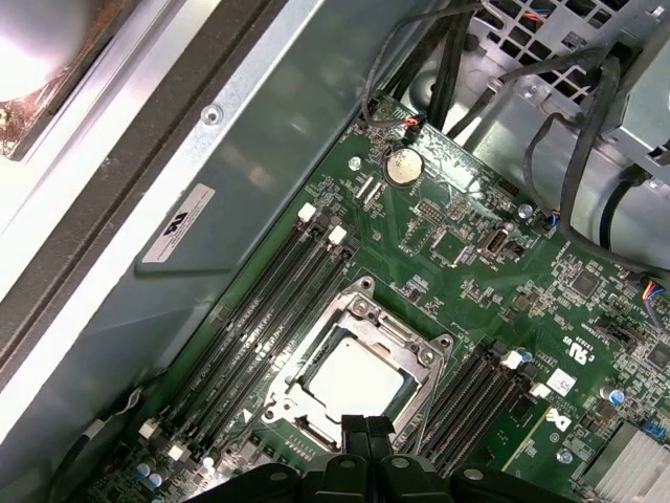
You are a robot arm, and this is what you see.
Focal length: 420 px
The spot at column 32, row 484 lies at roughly 6.8 inches from the camera.
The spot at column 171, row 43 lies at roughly 10.6 inches from the camera.
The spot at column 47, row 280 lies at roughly 3.6 inches from the camera.
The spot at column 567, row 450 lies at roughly 9.1 inches from the camera.
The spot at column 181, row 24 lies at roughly 10.6 inches from the camera.
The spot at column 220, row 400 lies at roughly 9.4 inches from the camera.
